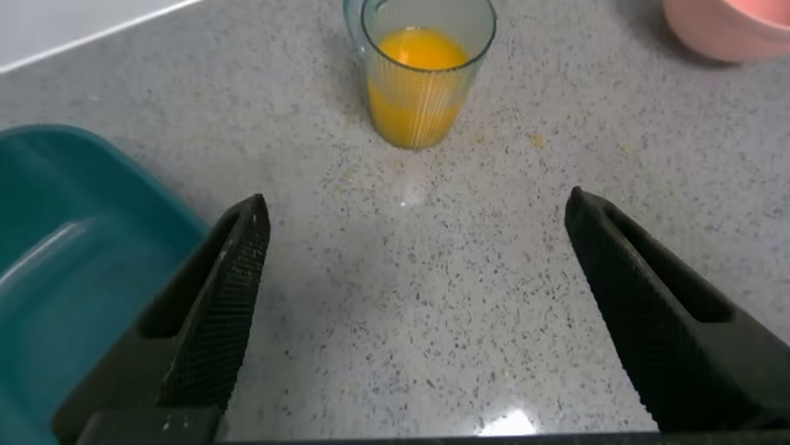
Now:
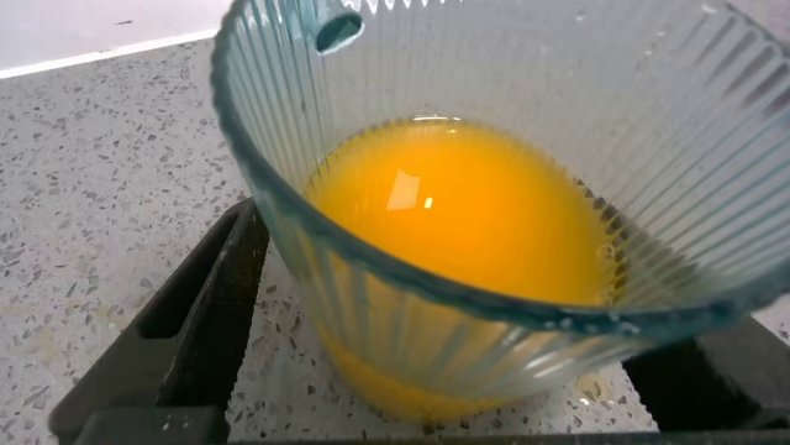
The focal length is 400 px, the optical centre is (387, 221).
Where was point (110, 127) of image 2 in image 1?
[253, 30]
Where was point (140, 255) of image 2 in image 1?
[289, 92]
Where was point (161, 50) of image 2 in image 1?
out of view
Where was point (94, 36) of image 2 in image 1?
out of view
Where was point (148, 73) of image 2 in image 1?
out of view
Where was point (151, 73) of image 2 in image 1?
out of view
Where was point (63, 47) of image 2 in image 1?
out of view
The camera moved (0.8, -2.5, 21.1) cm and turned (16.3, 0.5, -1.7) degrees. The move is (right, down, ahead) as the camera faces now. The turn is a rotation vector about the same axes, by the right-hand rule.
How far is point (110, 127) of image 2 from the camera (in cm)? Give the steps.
Match in image 1: (253, 30)
Lens distortion: small
Without the rotation = (253, 30) rotated by (-16.3, -0.5, 1.7) degrees = (265, 152)
Shift in x = 265 - 110 = 155 px
Pixels from centre = 265 - 387 = -122 px
Depth = (focal length * move right - pixels from centre * move ahead) / shift = (400 * 0.8 - (-122) * 21.1) / 155 = (320 - (-2574.2)) / 155 = 2894.2 / 155 = 18.7 cm
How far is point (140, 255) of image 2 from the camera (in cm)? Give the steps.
Match in image 1: (289, 92)
Lens distortion: small
Without the rotation = (289, 92) rotated by (-16.3, -0.5, 1.7) degrees = (292, 207)
Shift in x = 292 - 140 = 152 px
Pixels from centre = 292 - 387 = -95 px
Depth = (focal length * move right - pixels from centre * move ahead) / shift = (400 * 0.8 - (-95) * 21.1) / 152 = (320 - (-2004.5)) / 152 = 2324.5 / 152 = 15.3 cm
